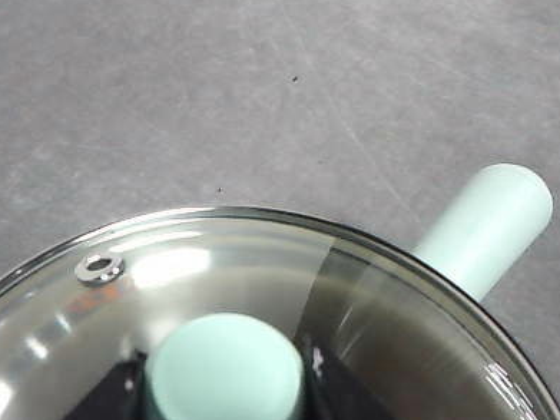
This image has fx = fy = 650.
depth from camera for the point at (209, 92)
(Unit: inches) 18.3 in
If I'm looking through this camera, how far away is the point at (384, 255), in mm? 179 mm
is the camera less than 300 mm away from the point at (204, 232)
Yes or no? yes
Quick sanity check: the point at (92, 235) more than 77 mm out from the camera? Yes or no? yes
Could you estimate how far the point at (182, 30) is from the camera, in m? 0.516 m
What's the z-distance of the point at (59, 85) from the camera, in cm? 46.6 cm
